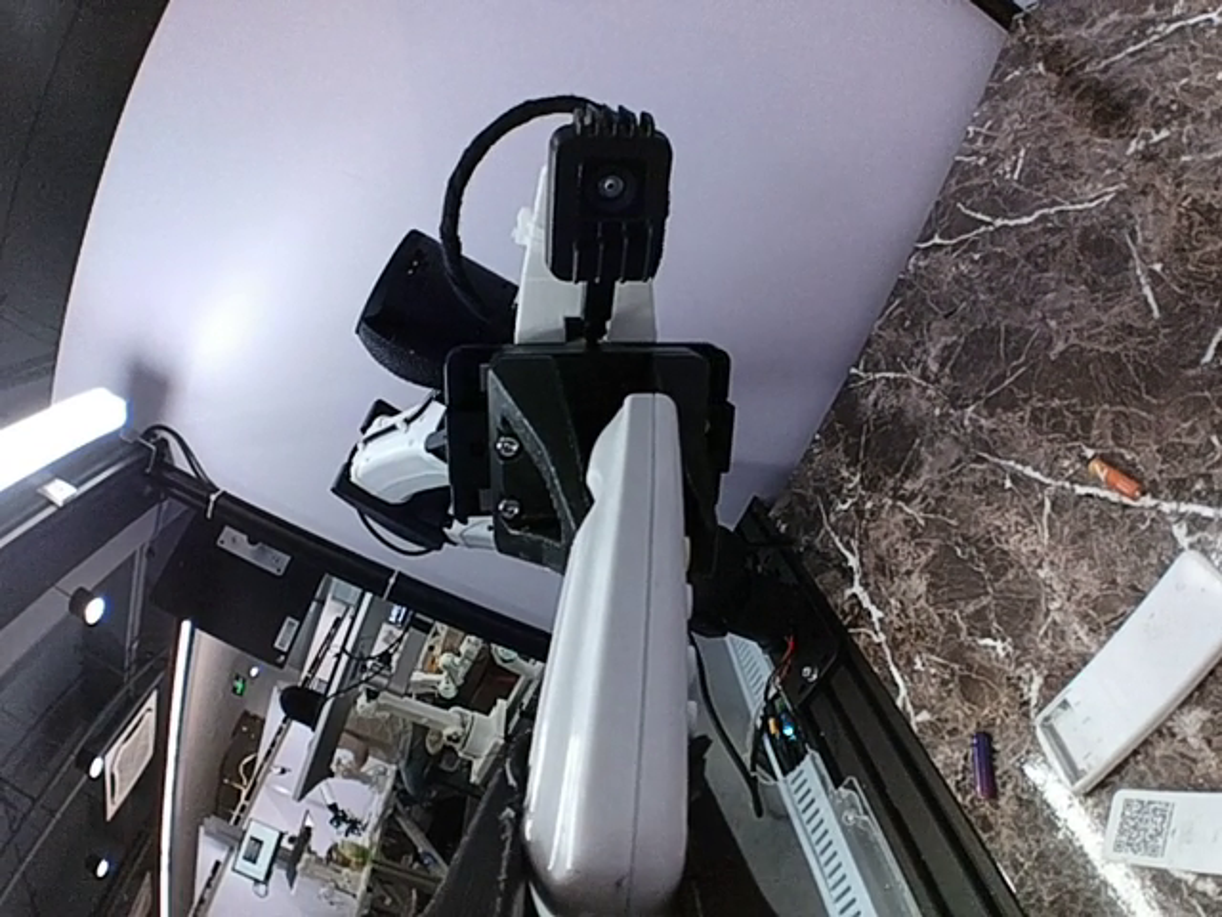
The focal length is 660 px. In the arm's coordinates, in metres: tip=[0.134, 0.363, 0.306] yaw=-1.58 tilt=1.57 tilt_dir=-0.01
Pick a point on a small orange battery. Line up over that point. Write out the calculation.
Small orange battery: at (1114, 478)
Going straight down, the gripper lands at: (1207, 873)
Gap right in the picture ≈ 0.097 m (measured parallel to the ground, though from here the point appears left of the landing spot)
Gap up in the picture ≈ 0.203 m
Picture right, in the arm's axes = (cos(yaw), sin(yaw)) = (cos(-1.58), sin(-1.58)) = (-0.009, -1.000)
Picture up, in the arm's axes = (-sin(yaw), cos(yaw)) = (1.000, -0.009)
Move = gap right × picture right + gap up × picture up = 0.097 × (-0.009, -1.000) + 0.203 × (1.000, -0.009) = (0.202, -0.099) m
Goal = tip + move = (0.134, 0.363) + (0.202, -0.099) = (0.336, 0.264) m
Distance to move = √(0.202² + (-0.099)²) = 0.225 m
Lined up before moving (within 0.02 m)? 0.225 ≥ 0.02, so no
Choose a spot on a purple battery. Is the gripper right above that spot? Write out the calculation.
Purple battery: at (982, 744)
Going straight down, the gripper lands at: (1207, 873)
Gap right in the picture ≈ -0.070 m
Gap up in the picture ≈ 0.151 m
Picture right, in the arm's axes = (cos(yaw), sin(yaw)) = (cos(-1.58), sin(-1.58)) = (-0.009, -1.000)
Picture up, in the arm's axes = (-sin(yaw), cos(yaw)) = (1.000, -0.009)
Move = gap right × picture right + gap up × picture up = -0.070 × (-0.009, -1.000) + 0.151 × (1.000, -0.009) = (0.152, 0.069) m
Goal = tip + move = (0.134, 0.363) + (0.152, 0.069) = (0.286, 0.432) m
Distance to move = √(0.152² + 0.069²) = 0.167 m
Lined up (within 0.02 m)? 0.167 ≥ 0.02, so no
